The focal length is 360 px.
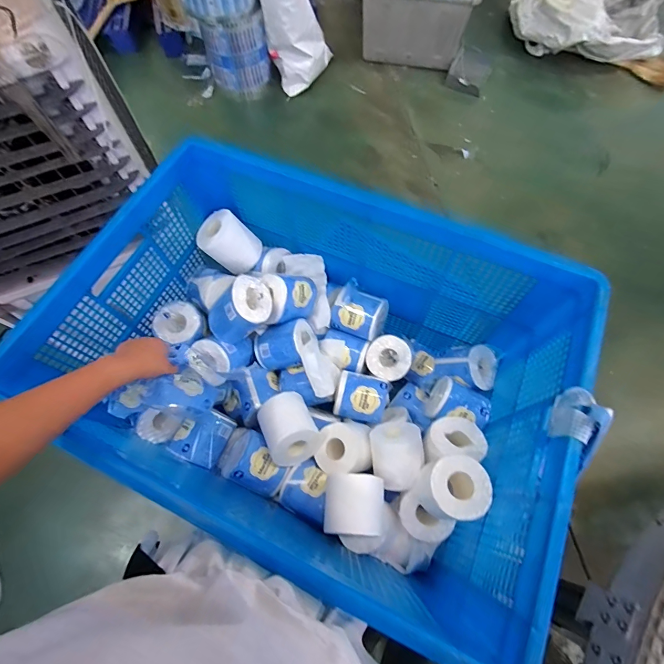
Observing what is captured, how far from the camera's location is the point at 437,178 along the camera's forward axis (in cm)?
201.0

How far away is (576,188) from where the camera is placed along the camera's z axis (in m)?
1.986

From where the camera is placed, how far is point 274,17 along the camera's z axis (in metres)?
2.068

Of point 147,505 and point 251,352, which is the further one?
point 147,505

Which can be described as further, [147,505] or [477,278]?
[147,505]

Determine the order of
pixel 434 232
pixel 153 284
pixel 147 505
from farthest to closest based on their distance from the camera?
pixel 147 505 > pixel 153 284 > pixel 434 232

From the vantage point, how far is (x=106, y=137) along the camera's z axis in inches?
32.47

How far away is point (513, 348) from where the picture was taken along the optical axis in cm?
78.9

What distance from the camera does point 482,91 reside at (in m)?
2.312

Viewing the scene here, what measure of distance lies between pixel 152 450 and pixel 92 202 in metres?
0.661

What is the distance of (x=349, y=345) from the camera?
86.2 cm

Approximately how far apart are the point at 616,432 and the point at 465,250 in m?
1.495

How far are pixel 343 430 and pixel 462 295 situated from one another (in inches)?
14.51

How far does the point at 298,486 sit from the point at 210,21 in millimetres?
2533

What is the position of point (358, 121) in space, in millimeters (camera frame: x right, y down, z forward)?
(164, -1326, 2264)

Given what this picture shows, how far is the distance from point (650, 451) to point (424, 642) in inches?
61.06

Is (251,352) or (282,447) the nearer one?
(282,447)

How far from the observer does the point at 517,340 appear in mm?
773

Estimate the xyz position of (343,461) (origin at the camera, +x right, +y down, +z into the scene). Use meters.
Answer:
(0.023, 0.260, 0.721)

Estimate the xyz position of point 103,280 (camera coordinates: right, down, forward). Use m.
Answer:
(-0.407, -0.091, 0.639)

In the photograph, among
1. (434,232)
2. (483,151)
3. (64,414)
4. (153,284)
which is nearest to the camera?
(64,414)

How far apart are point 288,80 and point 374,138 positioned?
2.260ft

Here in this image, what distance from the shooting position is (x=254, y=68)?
228.8 centimetres
